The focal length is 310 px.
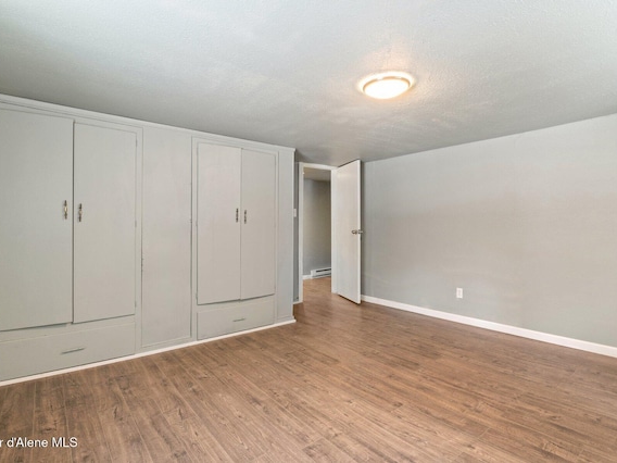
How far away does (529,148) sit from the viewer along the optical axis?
3.34m

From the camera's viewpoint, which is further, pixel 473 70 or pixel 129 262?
pixel 129 262

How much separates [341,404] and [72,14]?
2.68 metres

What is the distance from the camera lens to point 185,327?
3.25m

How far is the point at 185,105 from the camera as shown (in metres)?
2.62

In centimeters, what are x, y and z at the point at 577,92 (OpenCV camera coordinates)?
(208, -107, 233)

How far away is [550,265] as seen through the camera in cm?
320

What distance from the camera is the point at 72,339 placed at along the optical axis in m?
2.68

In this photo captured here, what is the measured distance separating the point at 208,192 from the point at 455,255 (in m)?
3.19

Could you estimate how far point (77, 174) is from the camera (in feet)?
8.86

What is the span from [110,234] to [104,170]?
584 mm

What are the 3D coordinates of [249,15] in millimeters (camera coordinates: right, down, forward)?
(-283, -1036, 1482)

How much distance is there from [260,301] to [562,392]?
294 centimetres

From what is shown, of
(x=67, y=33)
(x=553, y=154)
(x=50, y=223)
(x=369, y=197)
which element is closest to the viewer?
(x=67, y=33)

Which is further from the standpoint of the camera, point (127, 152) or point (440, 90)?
point (127, 152)

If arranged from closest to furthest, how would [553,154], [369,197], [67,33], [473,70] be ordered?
[67,33] → [473,70] → [553,154] → [369,197]

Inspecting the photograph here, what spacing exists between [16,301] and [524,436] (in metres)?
3.69

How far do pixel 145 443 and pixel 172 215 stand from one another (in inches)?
80.4

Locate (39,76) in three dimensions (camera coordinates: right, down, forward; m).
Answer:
(-1.83, -1.05, 2.13)

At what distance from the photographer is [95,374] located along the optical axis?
2.61 metres

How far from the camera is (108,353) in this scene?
9.27 ft

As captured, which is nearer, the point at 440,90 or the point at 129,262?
the point at 440,90

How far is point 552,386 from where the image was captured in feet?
7.61
